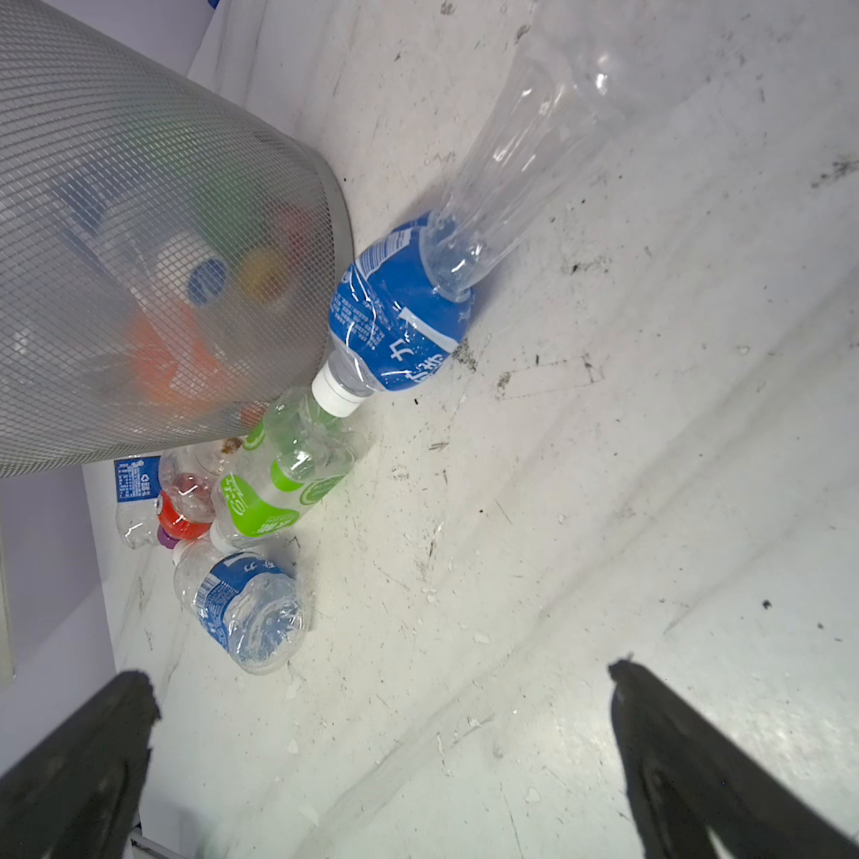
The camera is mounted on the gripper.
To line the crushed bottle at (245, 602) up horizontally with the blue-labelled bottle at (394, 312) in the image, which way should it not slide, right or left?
Left.
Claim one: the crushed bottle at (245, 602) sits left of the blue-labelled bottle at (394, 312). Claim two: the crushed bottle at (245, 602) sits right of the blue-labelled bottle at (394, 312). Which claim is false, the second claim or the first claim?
The second claim.
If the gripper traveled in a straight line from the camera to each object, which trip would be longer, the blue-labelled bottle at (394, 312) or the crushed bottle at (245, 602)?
The crushed bottle.
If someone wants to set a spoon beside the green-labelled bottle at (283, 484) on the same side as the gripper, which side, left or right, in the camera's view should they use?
Right.
